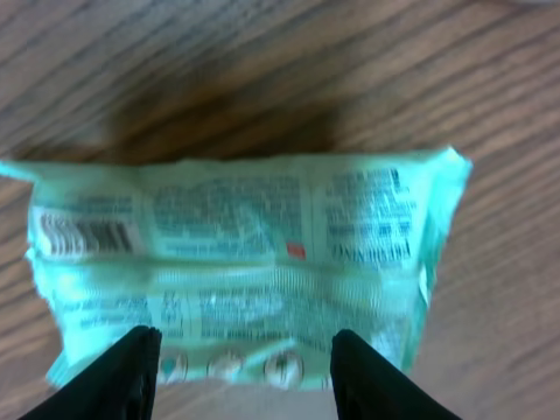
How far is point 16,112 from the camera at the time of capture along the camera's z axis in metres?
0.10

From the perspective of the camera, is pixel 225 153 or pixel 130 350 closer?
pixel 130 350

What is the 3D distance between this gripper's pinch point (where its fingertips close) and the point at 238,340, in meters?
0.03

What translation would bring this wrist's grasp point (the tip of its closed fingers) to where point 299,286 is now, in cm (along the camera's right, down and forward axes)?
(1.4, -1.1, 2.3)

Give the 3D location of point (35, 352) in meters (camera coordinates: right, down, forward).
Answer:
(-0.090, 0.053, 0.131)

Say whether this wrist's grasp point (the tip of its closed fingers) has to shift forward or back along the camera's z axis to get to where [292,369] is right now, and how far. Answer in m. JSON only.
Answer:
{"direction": "forward", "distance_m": 0.030}

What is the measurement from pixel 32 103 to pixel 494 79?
0.456 feet

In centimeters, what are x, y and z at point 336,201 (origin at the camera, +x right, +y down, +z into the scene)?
(1.6, -0.2, 10.7)

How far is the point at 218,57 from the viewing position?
106mm

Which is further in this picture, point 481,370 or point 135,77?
point 481,370

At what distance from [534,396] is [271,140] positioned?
167 millimetres

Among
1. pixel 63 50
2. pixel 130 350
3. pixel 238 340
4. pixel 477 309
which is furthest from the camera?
pixel 477 309

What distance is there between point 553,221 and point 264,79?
0.384ft

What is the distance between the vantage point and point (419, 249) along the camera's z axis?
0.384 feet

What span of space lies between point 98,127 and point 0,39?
0.03 metres

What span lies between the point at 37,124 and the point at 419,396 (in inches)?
4.56

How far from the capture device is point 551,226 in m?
0.15

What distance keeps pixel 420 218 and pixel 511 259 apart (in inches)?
2.35

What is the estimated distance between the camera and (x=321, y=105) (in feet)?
0.38

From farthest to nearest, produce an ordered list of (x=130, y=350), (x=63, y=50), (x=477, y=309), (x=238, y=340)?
(x=477, y=309), (x=238, y=340), (x=63, y=50), (x=130, y=350)

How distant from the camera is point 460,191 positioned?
5.17 inches

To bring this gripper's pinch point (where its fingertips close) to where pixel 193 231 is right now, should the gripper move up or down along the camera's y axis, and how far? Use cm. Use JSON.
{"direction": "up", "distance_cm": 2.8}

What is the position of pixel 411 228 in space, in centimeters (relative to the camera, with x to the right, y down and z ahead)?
(3.8, 0.5, 11.3)

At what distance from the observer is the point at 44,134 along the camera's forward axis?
10.5cm

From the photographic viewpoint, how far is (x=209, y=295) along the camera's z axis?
0.12 metres

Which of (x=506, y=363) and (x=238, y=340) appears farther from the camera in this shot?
(x=506, y=363)

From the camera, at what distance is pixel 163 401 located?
0.486 ft
